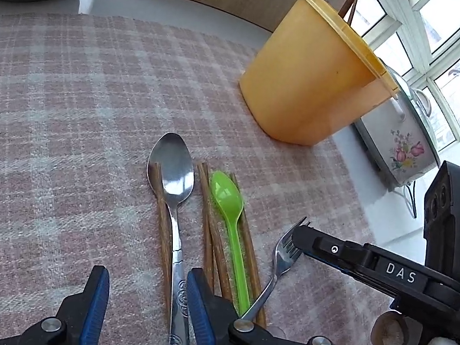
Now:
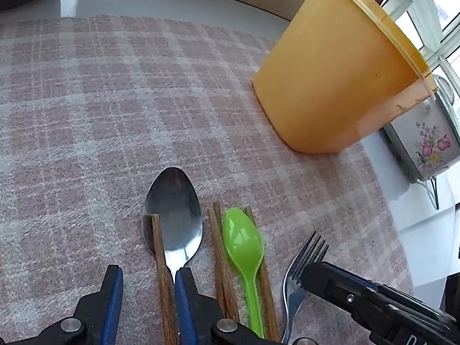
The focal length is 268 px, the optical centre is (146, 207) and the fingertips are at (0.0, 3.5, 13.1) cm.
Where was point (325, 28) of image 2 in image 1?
[299, 39]
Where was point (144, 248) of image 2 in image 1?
[147, 187]
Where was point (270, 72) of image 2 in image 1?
[253, 73]
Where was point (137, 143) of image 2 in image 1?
[144, 114]
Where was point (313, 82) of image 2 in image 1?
[287, 81]
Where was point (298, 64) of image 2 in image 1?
[276, 67]
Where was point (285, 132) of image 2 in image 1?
[264, 123]
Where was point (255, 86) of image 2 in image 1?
[241, 84]
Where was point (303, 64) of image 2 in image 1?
[280, 67]
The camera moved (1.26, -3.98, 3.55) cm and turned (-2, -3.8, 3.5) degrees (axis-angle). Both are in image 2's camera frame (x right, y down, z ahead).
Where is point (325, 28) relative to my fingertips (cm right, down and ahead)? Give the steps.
In image 1: (299, 39)
Lens distortion: too large to triangulate
Estimated depth ≈ 12.1 cm
Right of the camera ≈ 12.3 cm
Down from the camera ≈ -12.3 cm
From the fingertips = (right, down, depth) − fingertips = (12.3, -12.3, 12.1) − (0.0, 3.5, 13.1) = (12.3, -15.8, -1.0) cm
Would the fingertips close on that exact spot? no
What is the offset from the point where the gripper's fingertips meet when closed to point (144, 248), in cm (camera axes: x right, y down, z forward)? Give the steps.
In image 1: (147, 187)
Lens distortion: small
Corrected for the turn = (147, 187) rotated by (2, 3.8, -3.5) degrees = (163, 177)
Disparity in y = 177 − 248 = -71 px
Pixels from centre = 177 − 207 = -30 px
Depth = (focal length × move down − pixels from centre × move ahead) / disparity = (268 × (-3.98) − (-30) × 3.55) / (-71) = (-1066.64 − (-106.5)) / (-71) = -960.14 / (-71) = 13.5 cm
Right of the camera = (x − centre x) × depth / focal length = (144 − 146) × 13.5 / 268 = -0.1 cm
Down from the camera = (y − centre y) × depth / focal length = (248 − 207) × 13.5 / 268 = 2.1 cm
From the fingertips = (right, down, depth) − fingertips = (-0.1, 2.1, 13.5) − (0.0, 3.5, 13.1) = (-0.1, -1.4, 0.4) cm
Would the fingertips close on that exact spot? maybe
